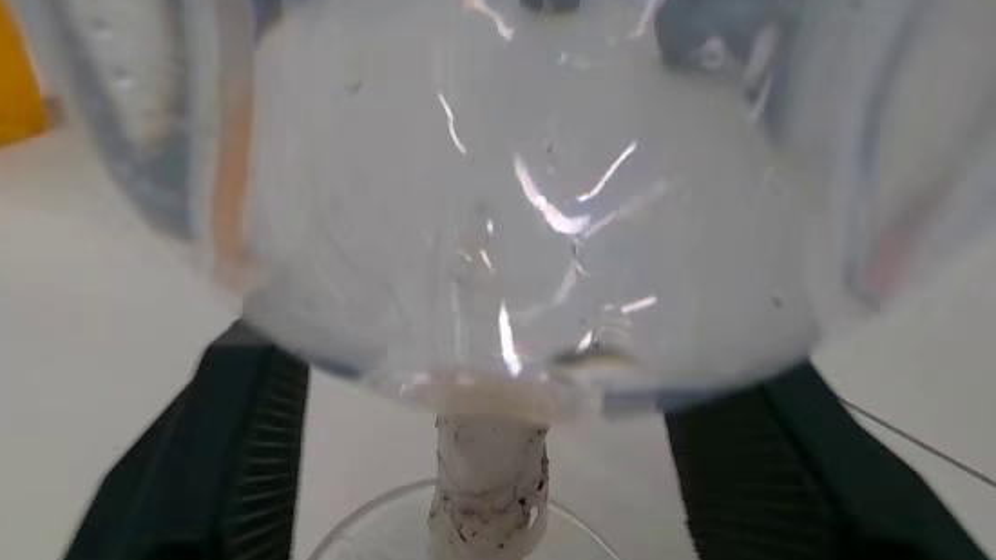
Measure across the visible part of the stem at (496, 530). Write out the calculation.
Real size ~ 1.6 cm
Endpoints: (429, 525), (542, 534)
Apparent size = sqrt((542 - 429)**2 + (534 - 525)**2) = 113 px
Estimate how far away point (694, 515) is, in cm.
8.0
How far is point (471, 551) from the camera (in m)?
0.098
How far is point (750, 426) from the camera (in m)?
0.070
